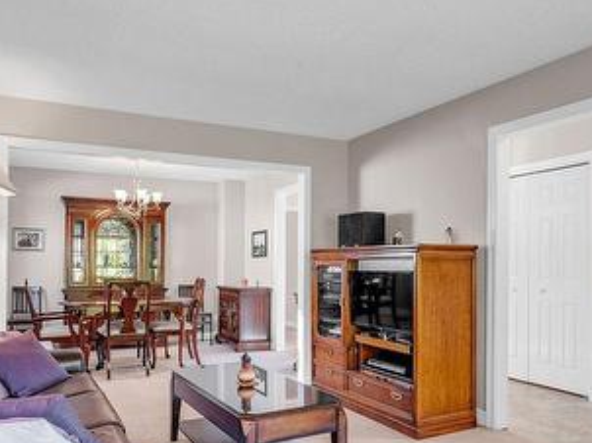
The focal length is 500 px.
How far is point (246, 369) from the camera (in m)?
2.79
